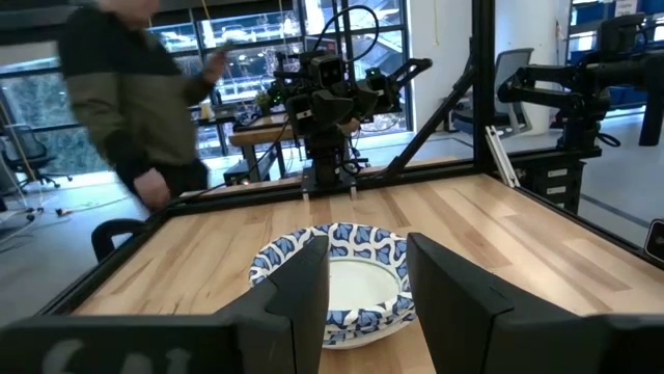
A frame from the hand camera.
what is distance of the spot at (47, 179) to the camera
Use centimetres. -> In this image, the depth of the spot at (47, 179) is roughly 449.5 centimetres.
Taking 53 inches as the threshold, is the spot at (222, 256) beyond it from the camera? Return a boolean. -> false
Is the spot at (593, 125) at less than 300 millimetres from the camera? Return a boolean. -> false
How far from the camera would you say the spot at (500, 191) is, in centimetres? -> Looking through the camera, the spot at (500, 191) is about 65.7 centimetres away.
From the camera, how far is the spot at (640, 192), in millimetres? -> The spot at (640, 192) lies at roughly 2489 millimetres from the camera.
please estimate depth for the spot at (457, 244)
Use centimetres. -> The z-distance from the camera to the spot at (457, 244) is 48.6 centimetres.
